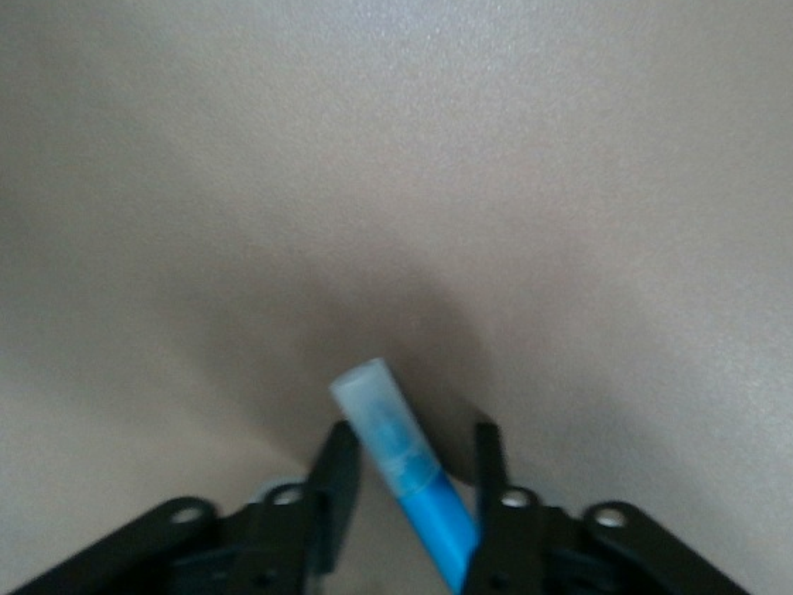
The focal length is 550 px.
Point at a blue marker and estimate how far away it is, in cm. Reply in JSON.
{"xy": [365, 390], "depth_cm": 14.6}
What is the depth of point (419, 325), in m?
0.15
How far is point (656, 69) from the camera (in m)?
0.14
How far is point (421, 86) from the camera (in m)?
0.14
